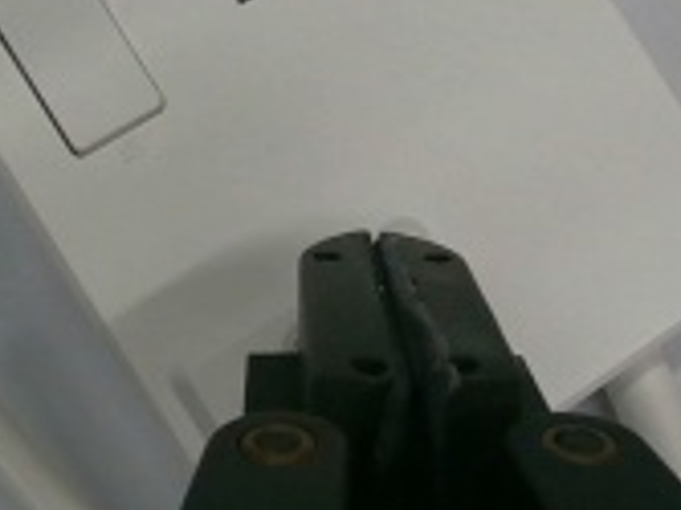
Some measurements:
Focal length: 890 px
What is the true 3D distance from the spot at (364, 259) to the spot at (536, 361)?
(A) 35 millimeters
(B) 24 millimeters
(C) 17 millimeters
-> (A)
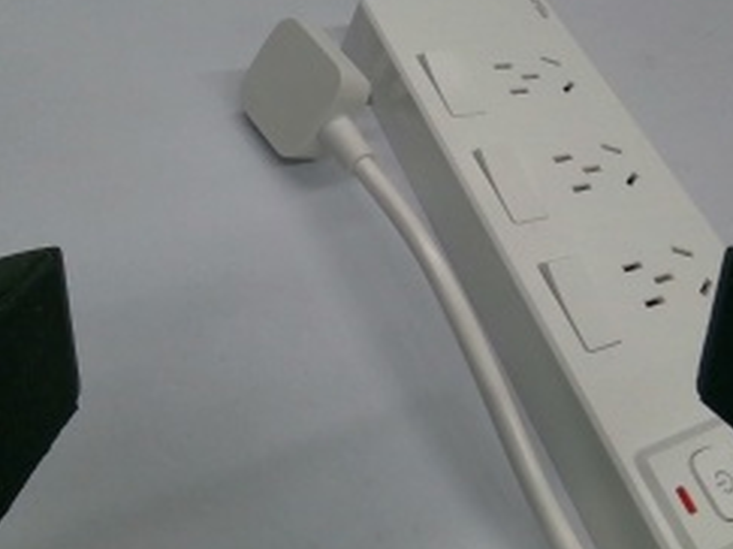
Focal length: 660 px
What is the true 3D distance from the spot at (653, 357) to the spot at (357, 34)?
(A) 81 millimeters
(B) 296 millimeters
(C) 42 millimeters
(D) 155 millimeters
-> (D)
